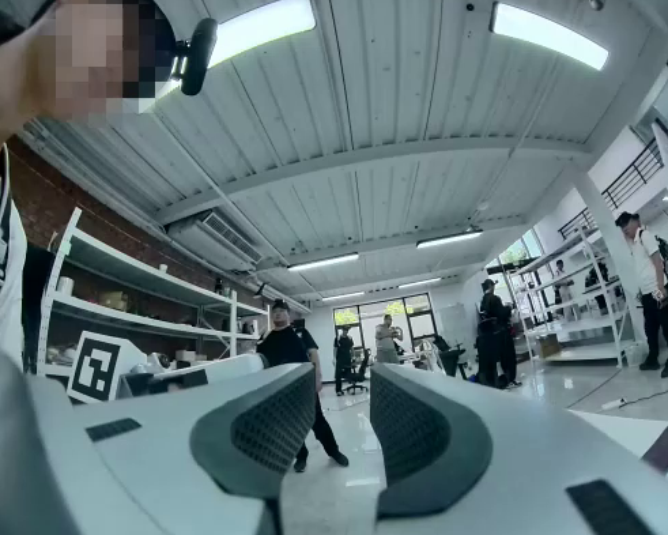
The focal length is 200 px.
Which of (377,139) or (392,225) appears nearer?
(377,139)

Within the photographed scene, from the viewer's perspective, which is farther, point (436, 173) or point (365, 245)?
point (365, 245)

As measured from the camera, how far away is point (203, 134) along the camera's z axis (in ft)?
4.804

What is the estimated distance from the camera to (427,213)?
3.001 meters

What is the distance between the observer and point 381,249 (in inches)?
138.99

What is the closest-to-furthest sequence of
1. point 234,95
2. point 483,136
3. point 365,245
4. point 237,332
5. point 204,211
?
point 234,95 → point 483,136 → point 204,211 → point 237,332 → point 365,245

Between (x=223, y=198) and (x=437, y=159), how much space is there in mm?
2379

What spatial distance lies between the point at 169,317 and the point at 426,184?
12.030 ft

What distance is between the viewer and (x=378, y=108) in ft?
4.796

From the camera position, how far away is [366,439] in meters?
2.111

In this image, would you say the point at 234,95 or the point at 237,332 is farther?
the point at 237,332

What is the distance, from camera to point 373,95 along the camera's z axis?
135.5 centimetres

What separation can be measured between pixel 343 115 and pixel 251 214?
1.730 meters

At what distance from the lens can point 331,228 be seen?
3.159 meters

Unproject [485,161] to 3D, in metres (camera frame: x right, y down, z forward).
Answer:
(1.837, -1.290, 1.992)

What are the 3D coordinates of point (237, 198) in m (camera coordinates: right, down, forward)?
(-1.042, -0.740, 2.046)

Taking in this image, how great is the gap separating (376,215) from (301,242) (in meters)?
1.345

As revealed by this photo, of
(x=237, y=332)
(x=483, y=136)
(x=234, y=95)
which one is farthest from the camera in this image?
(x=237, y=332)

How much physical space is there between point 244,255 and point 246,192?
1236mm

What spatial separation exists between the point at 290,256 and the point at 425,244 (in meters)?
2.369

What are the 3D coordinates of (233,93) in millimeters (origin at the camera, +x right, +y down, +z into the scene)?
(-780, -1319, 1200)

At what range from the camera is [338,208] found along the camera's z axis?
2724 mm

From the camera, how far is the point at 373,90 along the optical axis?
4.308ft
